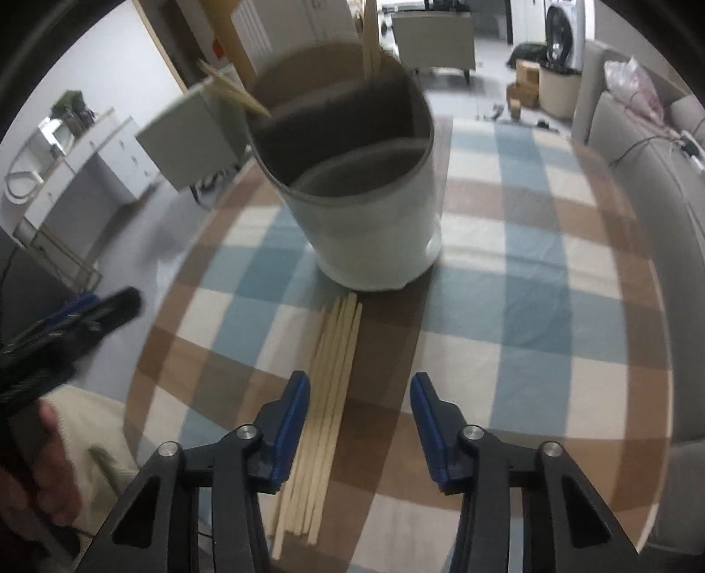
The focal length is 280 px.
Q: How far off is the spot at pixel (341, 155) from the spot at pixel (186, 283)? Report lengths in millimetres. Use a full sentence.
A: The 3D distance between the spot at pixel (186, 283) and the spot at pixel (341, 155) comes to 250 mm.
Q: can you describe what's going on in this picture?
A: a gripper with blue-tipped fingers is held over a table covered in a checked cloth, with a bundle of wooden chopsticks lying near a light-colored container that has a few more sticks in it. part of a person's hand shows at the left edge. behind the table there's a grey sofa on the right and a room with white furniture and a washing machine.
Q: Is the checked tablecloth at pixel (525, 310) less than 70 mm out from the lens?
A: Nope
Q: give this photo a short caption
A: gripper reaching toward chopsticks on a table
Q: How far back from the lens is the spot at pixel (421, 342)? Report lengths in millimetres. Use a full sentence.
A: The spot at pixel (421, 342) has a depth from the camera of 196 mm.
Q: I need the actual distance from the spot at pixel (364, 314) to the checked tablecloth at pixel (525, 310), not the on-screen one. Report lengths in millimetres. Use a full sentence.
A: The distance separating the spot at pixel (364, 314) and the checked tablecloth at pixel (525, 310) is roughly 130 mm.
